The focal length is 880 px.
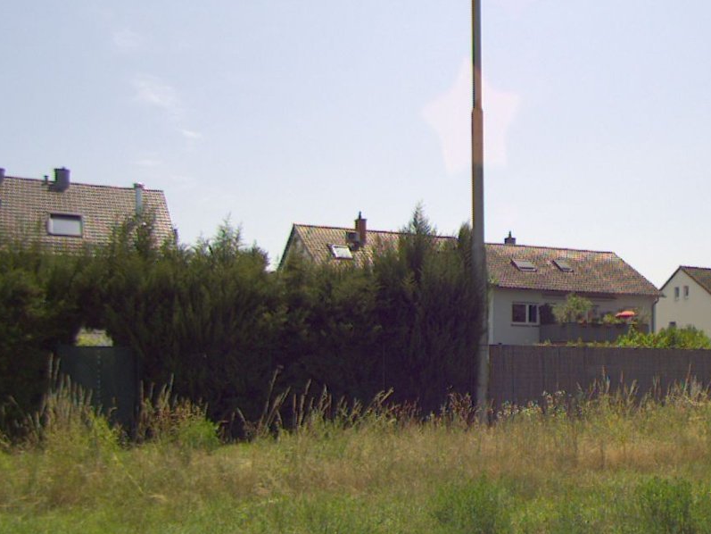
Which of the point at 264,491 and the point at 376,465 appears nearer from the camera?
the point at 264,491

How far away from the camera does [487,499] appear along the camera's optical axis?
269 inches

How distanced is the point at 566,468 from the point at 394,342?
787cm

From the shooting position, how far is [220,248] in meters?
17.6

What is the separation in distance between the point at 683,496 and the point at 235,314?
36.6 feet

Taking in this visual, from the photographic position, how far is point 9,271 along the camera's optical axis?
15.7 m

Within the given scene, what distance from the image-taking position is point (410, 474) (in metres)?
9.36

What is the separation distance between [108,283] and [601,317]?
38.0 meters

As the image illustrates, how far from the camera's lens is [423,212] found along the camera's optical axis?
62.5 ft

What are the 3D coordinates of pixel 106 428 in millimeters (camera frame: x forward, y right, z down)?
(9308, -2468, 1578)

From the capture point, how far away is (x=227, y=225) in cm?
1786

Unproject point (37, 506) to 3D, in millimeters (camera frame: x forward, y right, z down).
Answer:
(8205, -2768, 2053)

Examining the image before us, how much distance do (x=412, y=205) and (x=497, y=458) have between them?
32.0 ft

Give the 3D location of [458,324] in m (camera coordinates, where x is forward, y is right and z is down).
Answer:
(17.85, 2.11, 1.13)

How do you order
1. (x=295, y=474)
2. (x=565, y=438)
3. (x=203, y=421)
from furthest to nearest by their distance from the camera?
(x=203, y=421) > (x=565, y=438) > (x=295, y=474)

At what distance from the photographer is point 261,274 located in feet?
56.8

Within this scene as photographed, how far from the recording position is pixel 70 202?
45655mm

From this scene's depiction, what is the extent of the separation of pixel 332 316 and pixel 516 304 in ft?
133

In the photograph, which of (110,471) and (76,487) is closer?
(76,487)

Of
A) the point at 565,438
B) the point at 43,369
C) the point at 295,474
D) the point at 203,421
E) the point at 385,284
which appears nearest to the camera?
the point at 295,474

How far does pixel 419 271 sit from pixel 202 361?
456 centimetres

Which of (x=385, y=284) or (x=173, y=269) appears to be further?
(x=385, y=284)

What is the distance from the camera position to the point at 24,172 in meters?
47.4
